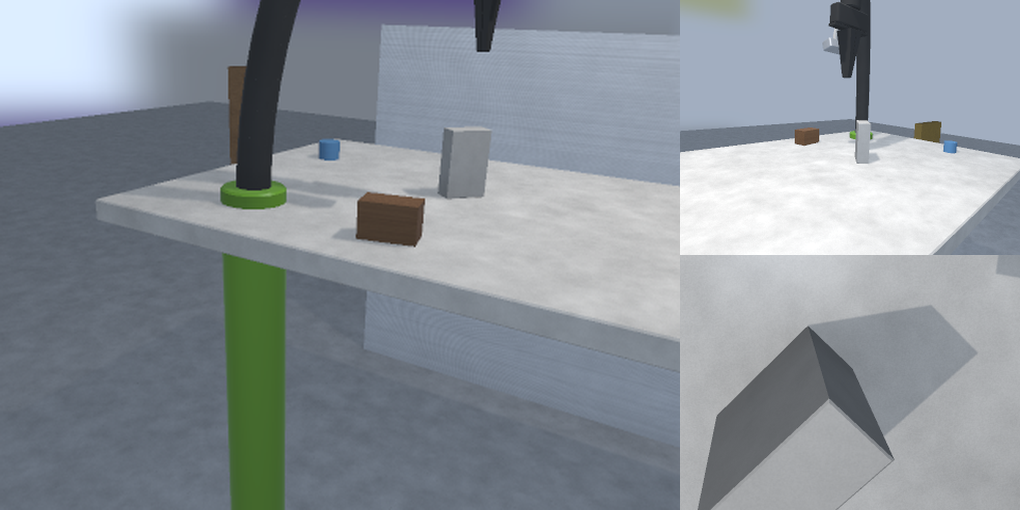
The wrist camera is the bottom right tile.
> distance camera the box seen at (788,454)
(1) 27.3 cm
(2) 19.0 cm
(2) 19.0 cm
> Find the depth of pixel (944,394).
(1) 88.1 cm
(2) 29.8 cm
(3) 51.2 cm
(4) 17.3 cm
(2) 29.8 cm
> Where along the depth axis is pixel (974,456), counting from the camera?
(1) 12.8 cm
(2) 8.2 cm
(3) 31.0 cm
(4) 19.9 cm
(3) 31.0 cm
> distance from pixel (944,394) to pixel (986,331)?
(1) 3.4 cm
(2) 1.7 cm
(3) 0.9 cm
(1) 3.4 cm
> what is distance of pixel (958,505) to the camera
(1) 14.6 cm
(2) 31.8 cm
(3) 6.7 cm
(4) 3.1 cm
(2) 31.8 cm
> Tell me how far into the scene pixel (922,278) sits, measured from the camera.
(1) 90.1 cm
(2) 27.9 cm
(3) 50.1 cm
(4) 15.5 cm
(2) 27.9 cm
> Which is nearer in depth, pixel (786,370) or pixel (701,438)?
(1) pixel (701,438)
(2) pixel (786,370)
(2) pixel (786,370)
